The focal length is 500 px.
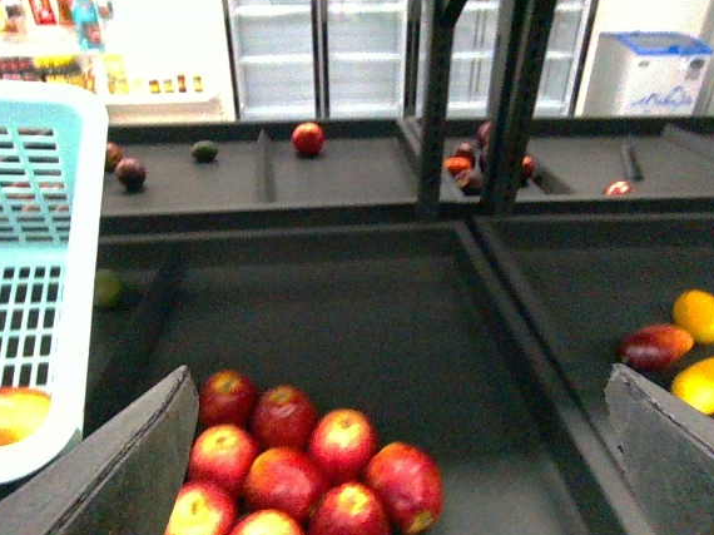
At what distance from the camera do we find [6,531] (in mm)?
60

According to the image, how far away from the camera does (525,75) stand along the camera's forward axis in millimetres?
884

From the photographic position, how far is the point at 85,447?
7.4cm

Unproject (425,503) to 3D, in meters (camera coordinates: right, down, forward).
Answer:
(0.068, 0.235, 0.496)

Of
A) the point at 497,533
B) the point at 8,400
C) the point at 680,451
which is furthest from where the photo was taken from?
the point at 497,533

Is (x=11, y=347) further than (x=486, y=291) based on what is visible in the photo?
No

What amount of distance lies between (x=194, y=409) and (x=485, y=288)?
0.798 meters

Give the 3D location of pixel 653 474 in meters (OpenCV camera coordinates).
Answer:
(0.051, 0.036, 0.086)

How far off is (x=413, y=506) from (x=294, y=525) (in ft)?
0.387

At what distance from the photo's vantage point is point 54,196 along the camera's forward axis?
44.6 centimetres

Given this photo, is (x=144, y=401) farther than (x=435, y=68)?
No

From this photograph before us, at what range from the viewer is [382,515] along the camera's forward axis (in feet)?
1.587

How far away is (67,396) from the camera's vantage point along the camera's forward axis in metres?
0.331

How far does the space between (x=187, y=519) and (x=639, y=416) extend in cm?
45.6

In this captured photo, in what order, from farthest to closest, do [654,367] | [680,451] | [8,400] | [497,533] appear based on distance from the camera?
[654,367] > [497,533] > [8,400] > [680,451]

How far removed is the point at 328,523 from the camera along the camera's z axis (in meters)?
0.461

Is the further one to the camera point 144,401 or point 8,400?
point 8,400

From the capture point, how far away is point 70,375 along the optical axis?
1.102ft

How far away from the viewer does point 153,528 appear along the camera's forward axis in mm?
82

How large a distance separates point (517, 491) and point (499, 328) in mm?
274

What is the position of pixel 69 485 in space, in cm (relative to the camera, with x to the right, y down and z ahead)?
(-3.9, 3.0, 6.7)

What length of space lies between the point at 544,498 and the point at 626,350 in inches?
11.41
